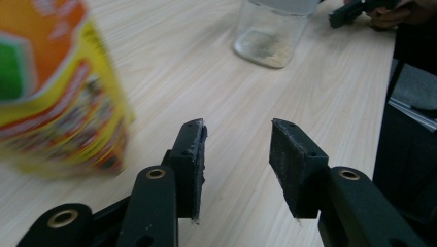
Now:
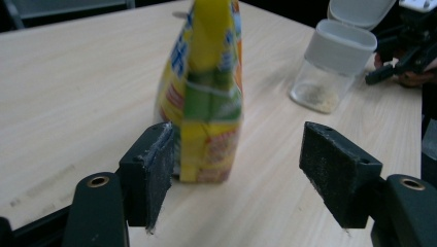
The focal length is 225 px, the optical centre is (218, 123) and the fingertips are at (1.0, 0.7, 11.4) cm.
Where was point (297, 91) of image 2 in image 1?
[243, 41]
